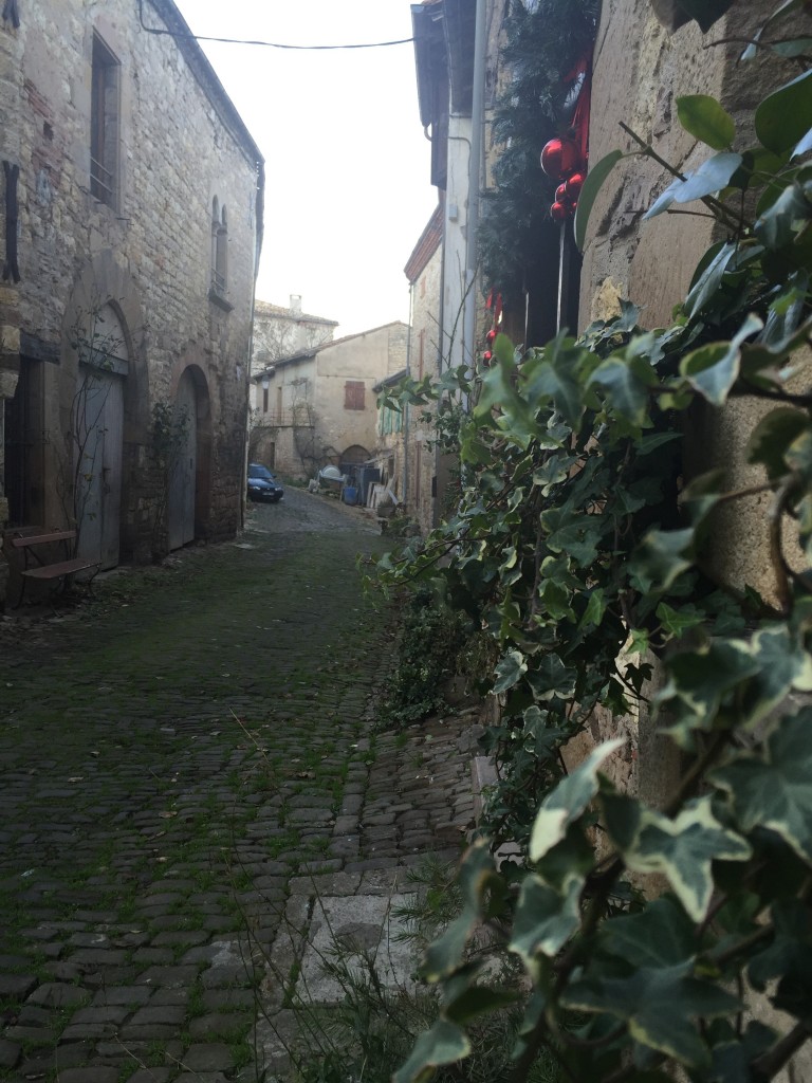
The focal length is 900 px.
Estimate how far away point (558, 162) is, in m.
3.885
